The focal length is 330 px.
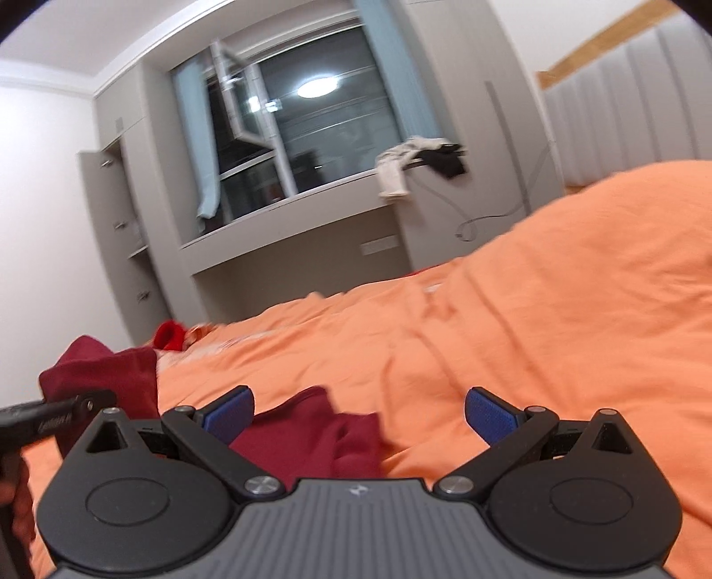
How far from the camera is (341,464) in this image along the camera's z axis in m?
0.27

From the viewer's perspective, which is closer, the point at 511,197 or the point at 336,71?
the point at 511,197

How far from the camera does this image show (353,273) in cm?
241.5

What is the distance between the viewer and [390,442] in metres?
0.31

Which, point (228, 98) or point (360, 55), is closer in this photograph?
point (228, 98)

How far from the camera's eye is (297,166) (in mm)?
2488

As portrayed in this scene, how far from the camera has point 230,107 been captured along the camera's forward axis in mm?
1745

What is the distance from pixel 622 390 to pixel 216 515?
11.80 inches

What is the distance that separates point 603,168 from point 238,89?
231.8 cm

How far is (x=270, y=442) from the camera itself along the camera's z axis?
1.132ft

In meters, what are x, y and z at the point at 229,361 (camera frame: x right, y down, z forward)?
(-0.288, 0.110, 0.683)

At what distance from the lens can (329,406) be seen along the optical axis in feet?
1.16

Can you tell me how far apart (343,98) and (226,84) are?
1018 millimetres

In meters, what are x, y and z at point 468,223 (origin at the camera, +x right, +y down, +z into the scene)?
(0.598, -0.489, 1.713)

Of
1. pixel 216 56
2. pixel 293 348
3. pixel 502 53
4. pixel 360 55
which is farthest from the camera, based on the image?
pixel 360 55

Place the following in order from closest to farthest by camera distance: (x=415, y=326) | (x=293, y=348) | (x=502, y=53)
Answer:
(x=415, y=326), (x=293, y=348), (x=502, y=53)

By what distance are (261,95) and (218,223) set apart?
46.41 inches

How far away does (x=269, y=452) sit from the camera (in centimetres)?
32.8

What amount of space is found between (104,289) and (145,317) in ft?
1.36

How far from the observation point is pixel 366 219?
7.534 ft

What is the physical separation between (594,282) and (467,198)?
151.7cm

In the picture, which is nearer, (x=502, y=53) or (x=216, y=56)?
(x=502, y=53)

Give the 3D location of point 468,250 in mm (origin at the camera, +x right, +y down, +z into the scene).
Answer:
(606, -344, 1752)
